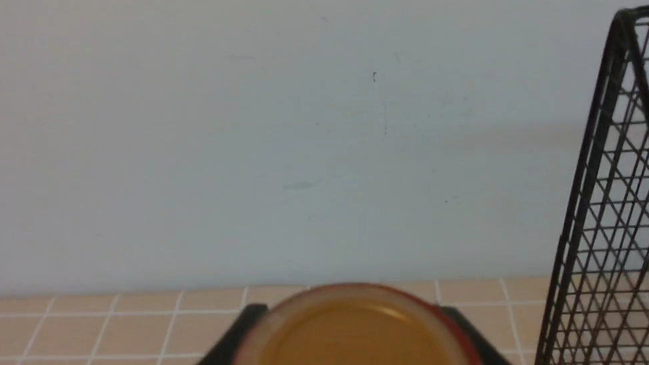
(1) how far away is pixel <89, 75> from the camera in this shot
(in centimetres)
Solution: Roughly 36.7 cm
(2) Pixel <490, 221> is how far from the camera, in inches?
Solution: Roughly 16.6 in
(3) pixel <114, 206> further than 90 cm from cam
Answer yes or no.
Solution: No
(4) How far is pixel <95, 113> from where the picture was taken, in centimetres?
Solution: Roughly 38.2 cm
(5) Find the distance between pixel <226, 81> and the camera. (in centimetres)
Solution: Roughly 36.6 cm
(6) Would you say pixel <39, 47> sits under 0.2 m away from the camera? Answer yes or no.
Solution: No
